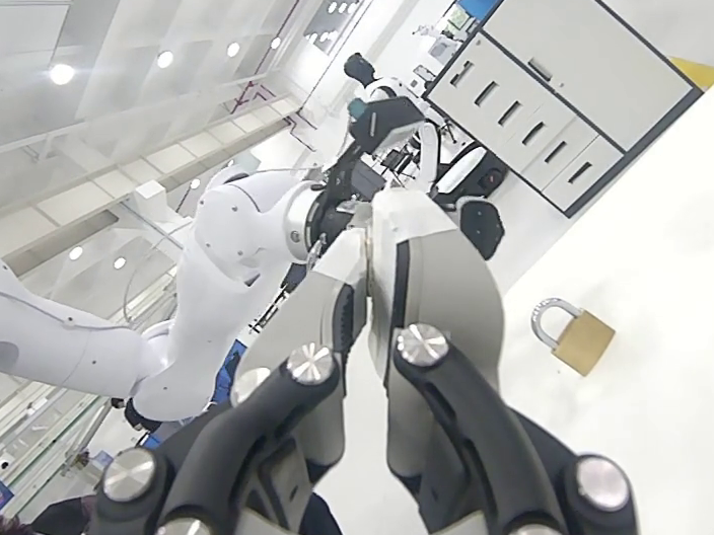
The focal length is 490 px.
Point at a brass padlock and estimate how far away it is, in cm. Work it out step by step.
Location: (584, 339)
Edge pixels: (553, 353), (584, 309)
Apparent span = sqrt((584 - 553)^2 + (353 - 309)^2) = 54 px
Actual span: about 4.2 cm
Distance = focal length * actual span / apparent span = 490 * 4.2 / 54 = 38.1 cm
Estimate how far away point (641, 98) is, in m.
2.25
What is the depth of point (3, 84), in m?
3.71
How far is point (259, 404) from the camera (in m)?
0.08
